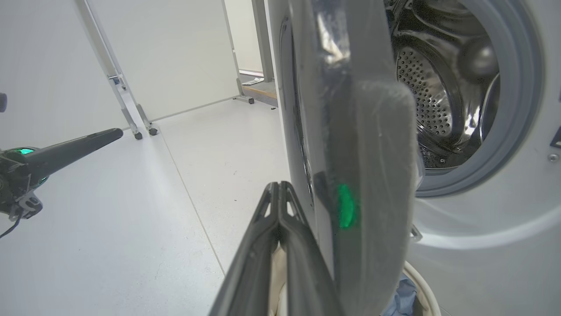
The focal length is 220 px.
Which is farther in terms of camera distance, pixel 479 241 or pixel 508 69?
pixel 479 241

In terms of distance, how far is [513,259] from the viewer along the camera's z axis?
24.3cm

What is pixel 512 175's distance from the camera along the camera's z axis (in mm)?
234

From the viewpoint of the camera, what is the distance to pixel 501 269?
259mm

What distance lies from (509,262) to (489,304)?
89 millimetres

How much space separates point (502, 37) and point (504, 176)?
0.153 meters

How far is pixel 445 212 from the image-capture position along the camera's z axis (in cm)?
32.0

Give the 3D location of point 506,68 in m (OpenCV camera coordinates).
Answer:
(0.232, -0.090, 0.206)

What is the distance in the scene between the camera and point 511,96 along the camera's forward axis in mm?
211

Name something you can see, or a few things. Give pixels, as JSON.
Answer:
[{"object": "metal frame leg", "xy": [127, 115]}, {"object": "steel drum", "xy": [438, 88]}]

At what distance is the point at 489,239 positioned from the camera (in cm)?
26.8

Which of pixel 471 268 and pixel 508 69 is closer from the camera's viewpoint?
pixel 508 69

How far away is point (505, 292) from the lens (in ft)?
0.861

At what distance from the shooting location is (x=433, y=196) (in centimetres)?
32.7

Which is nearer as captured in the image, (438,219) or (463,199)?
(463,199)

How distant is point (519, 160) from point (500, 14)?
0.153 metres

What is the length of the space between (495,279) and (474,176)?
141 mm

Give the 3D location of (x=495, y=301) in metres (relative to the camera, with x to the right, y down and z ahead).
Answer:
(0.299, 0.199, 0.278)
